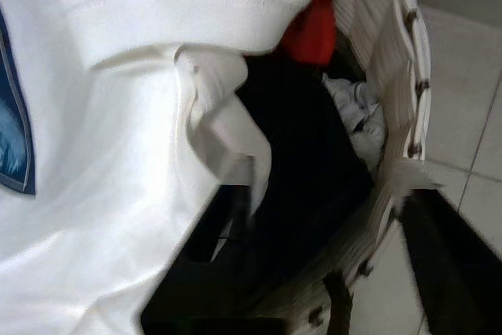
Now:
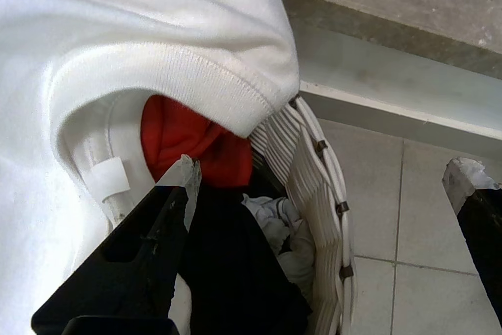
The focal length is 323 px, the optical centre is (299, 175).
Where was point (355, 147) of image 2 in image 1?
[451, 41]
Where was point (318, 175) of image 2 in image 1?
[403, 52]
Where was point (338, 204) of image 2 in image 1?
[419, 83]
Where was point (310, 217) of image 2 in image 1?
[387, 100]
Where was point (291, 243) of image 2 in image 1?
[364, 125]
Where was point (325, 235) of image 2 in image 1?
[399, 117]
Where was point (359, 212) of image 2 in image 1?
[441, 116]
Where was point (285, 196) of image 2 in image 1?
[364, 80]
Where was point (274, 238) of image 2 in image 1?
[349, 119]
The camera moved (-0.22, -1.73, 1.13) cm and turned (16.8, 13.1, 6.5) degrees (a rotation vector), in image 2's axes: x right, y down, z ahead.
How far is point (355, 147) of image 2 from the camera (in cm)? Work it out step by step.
Same point in image 1: (451, 41)
Lens distortion: small
With the camera's turn undone = (451, 41) rotated by (-16.8, -13.1, -6.5) degrees = (352, 138)
Shift in y = 138 - 147 = -9 px, too small to triangulate
Depth: about 57.2 cm
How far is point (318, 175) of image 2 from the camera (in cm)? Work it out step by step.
Same point in image 1: (403, 52)
Lens distortion: small
With the camera's turn undone = (403, 52) rotated by (-16.8, -13.1, -6.5) degrees = (314, 149)
Shift in y = 149 - 175 = -26 px
Pixels from centre = 149 - 175 = -26 px
Depth = (focal length * move down - pixels from centre * move ahead) / shift = (323 * (-1.73) - (-26) * 1.13) / (-26) = (-558.79 - (-29.38)) / (-26) = -529.41 / (-26) = 20.4 cm
